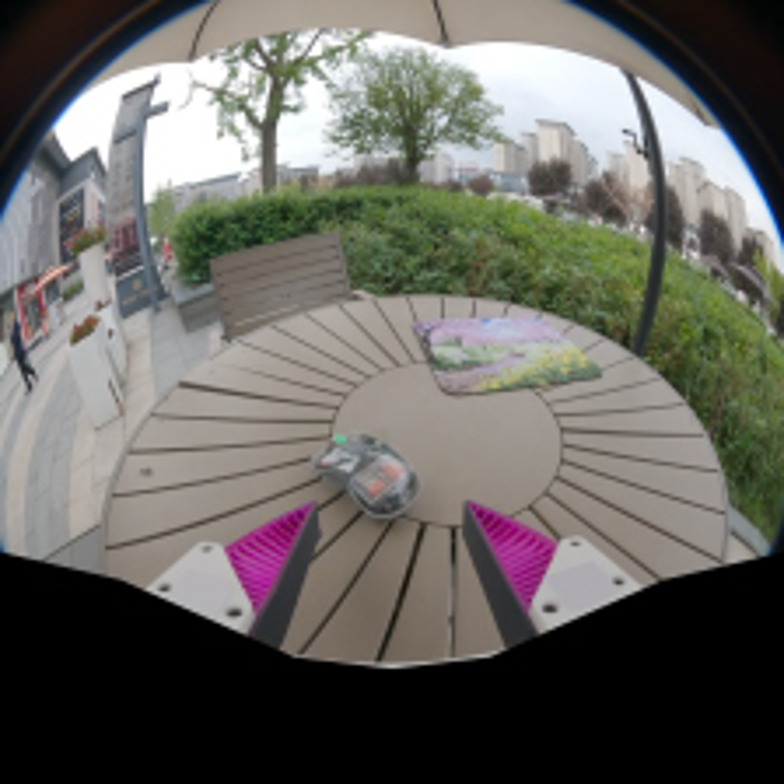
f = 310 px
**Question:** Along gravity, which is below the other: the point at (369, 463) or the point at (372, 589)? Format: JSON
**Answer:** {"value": "point at (372, 589)"}

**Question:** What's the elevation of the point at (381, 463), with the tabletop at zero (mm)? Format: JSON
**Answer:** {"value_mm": 27}

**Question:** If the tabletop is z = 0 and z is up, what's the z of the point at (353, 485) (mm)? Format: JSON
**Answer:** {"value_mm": 18}

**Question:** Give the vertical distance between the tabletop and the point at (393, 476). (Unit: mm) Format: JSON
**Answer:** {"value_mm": 26}

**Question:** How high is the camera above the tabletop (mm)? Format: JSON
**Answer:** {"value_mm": 226}

